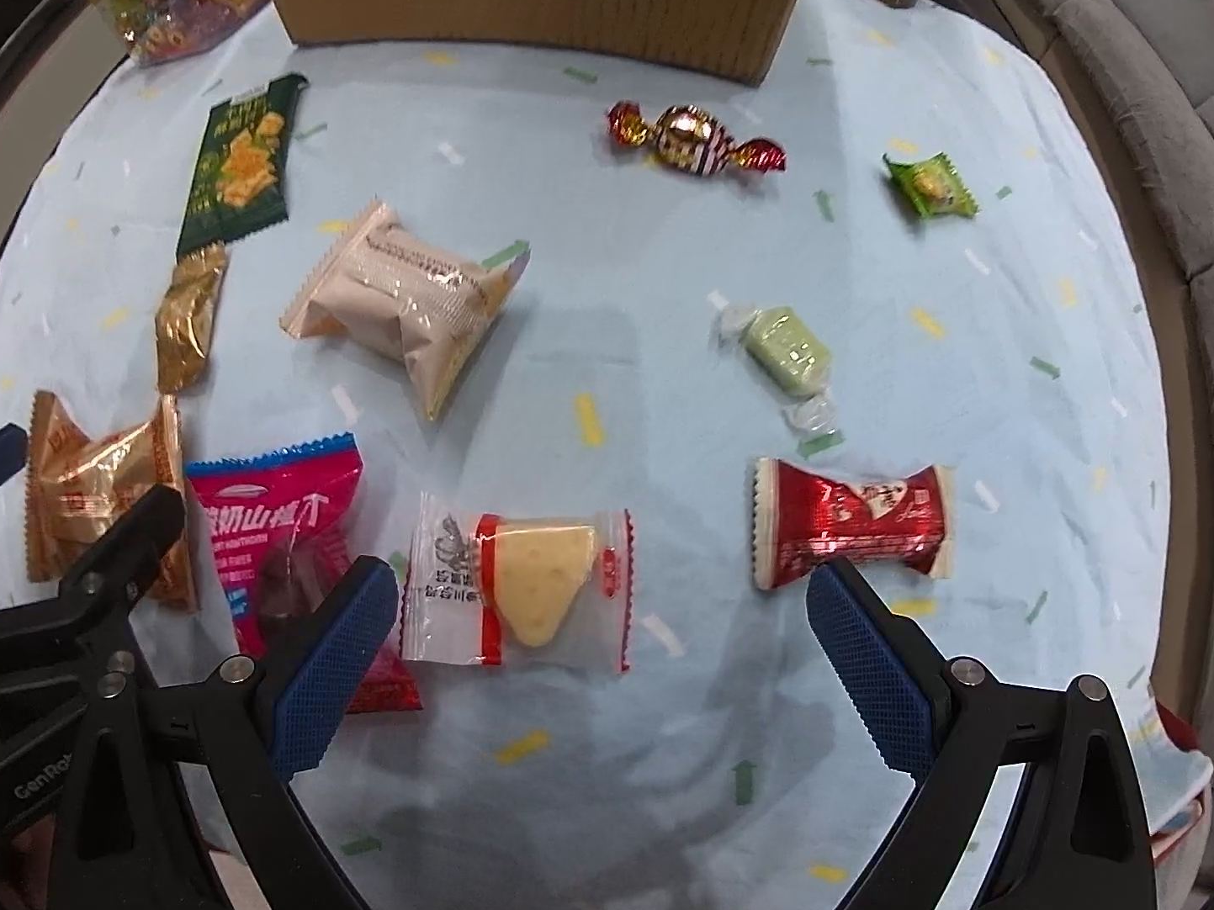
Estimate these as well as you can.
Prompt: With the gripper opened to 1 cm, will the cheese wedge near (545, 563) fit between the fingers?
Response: no

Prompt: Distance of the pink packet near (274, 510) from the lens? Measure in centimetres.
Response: 10.4 cm

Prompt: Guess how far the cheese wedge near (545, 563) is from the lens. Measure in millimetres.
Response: 122 mm

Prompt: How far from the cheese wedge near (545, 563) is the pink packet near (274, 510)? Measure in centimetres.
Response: 6.8 cm

